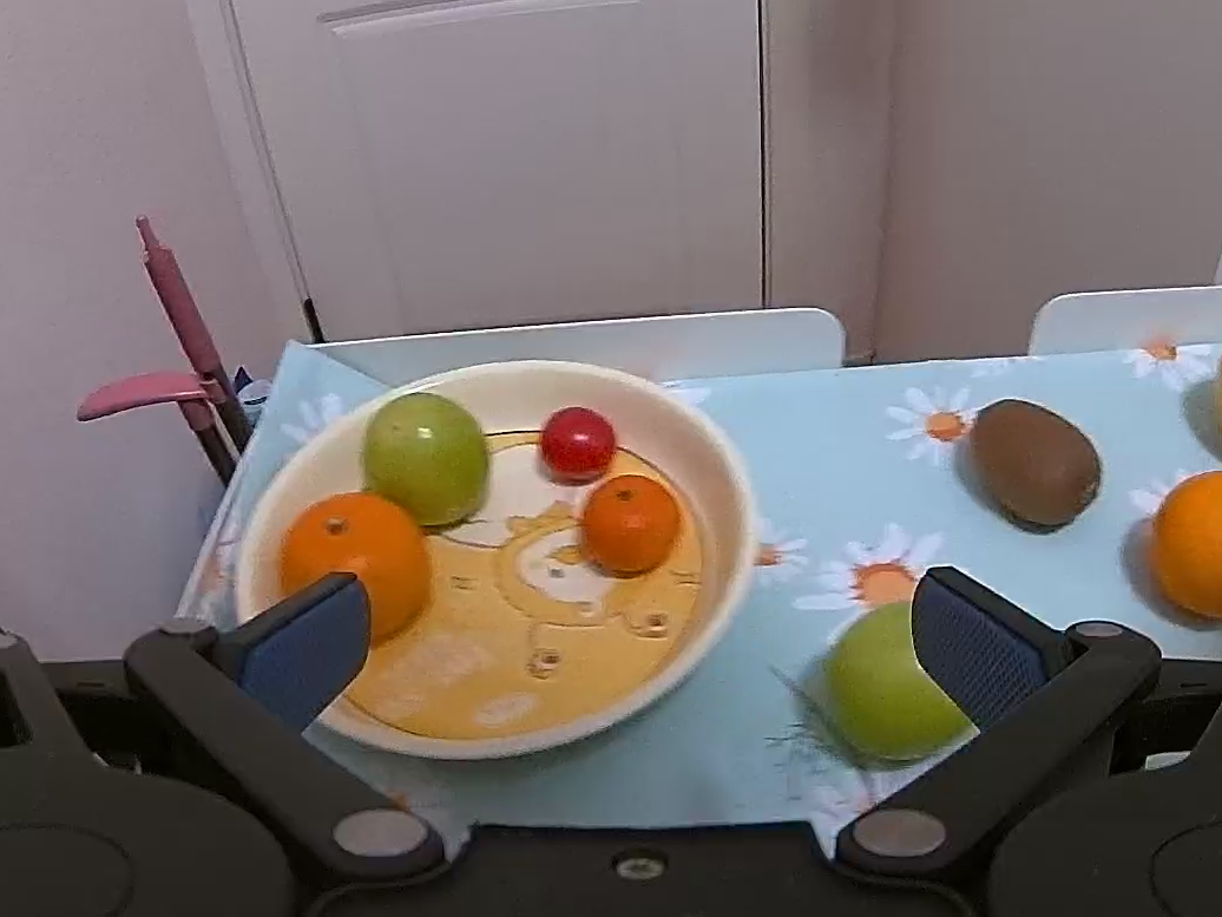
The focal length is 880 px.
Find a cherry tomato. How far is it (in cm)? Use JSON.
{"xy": [579, 443], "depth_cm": 36.5}
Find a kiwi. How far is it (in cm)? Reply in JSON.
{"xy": [1033, 460], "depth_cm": 33.2}
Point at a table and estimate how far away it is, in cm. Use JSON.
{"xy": [1063, 591], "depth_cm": 31.3}
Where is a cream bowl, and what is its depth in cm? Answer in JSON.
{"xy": [720, 486], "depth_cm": 33.9}
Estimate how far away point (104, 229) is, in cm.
90.6
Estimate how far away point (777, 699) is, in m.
0.291
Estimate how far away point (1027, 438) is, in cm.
33.9
